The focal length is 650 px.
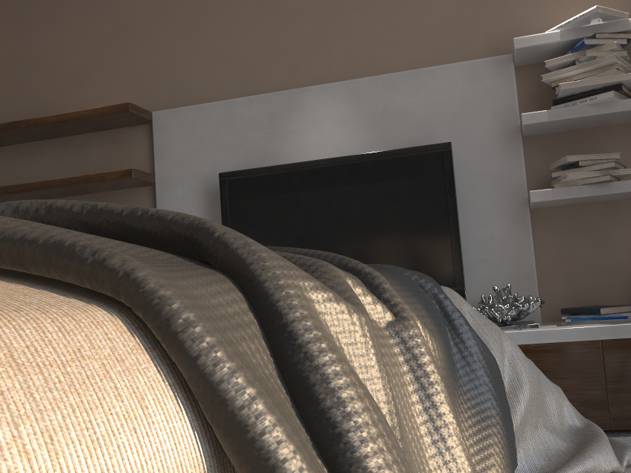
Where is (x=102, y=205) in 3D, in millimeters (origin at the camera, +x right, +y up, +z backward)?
(-164, 24, -520)

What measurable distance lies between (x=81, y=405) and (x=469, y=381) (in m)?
0.50

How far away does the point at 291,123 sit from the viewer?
3178mm

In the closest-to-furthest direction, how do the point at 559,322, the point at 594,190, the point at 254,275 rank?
the point at 254,275, the point at 594,190, the point at 559,322

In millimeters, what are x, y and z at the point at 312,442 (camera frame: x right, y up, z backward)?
(-1, -123, -391)

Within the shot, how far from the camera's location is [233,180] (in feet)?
10.2

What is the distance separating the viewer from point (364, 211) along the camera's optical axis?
2.89 metres

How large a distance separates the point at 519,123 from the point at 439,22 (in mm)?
624

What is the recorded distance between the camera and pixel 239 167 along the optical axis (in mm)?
3246

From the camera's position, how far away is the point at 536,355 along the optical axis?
2.36 meters

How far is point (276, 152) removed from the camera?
319 cm

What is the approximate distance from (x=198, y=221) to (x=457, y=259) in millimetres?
2355

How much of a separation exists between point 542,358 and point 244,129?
1.78 meters

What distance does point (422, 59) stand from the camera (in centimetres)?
304

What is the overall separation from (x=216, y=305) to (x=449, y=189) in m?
2.45

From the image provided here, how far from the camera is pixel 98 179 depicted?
10.7ft

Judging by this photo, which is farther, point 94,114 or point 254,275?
point 94,114

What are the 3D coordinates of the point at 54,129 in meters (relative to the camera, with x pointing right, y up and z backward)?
(-1.34, 0.55, -3.48)

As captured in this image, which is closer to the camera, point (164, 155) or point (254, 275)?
point (254, 275)

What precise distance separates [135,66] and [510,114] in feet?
6.46

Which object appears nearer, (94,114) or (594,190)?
(594,190)

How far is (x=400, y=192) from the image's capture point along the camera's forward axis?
284 centimetres

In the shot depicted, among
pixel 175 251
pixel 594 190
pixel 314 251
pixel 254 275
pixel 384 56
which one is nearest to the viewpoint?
pixel 254 275
